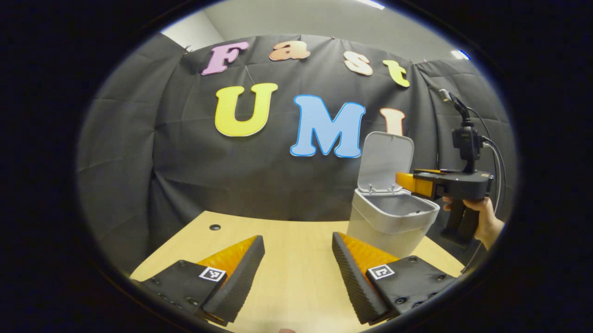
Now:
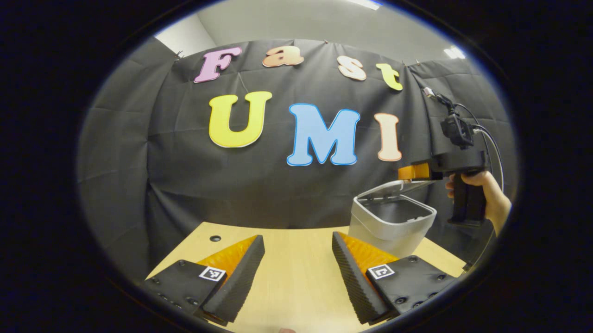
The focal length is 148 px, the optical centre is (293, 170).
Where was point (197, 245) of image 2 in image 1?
[197, 234]
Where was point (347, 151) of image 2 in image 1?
[352, 144]
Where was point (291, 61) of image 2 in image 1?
[297, 55]
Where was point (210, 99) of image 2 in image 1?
[217, 90]
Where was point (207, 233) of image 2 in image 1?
[207, 222]
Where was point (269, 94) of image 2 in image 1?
[275, 86]
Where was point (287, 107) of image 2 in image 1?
[292, 98]
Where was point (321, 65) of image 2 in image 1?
[327, 60]
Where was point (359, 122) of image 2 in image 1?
[365, 116]
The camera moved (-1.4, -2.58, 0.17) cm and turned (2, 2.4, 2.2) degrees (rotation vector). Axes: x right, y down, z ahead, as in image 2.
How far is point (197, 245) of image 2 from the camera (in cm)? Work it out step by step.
In image 1: (197, 234)
Lens distortion: too large to triangulate
Estimated depth ≈ 46.9 cm
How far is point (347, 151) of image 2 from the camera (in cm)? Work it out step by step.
In image 1: (352, 144)
Lens distortion: small
Corrected for the turn = (352, 144) rotated by (-2, -2.4, -2.2) degrees = (344, 148)
Parallax in x = 344 - 347 = -3 px, too small to triangulate
Estimated depth ≈ 64.9 cm
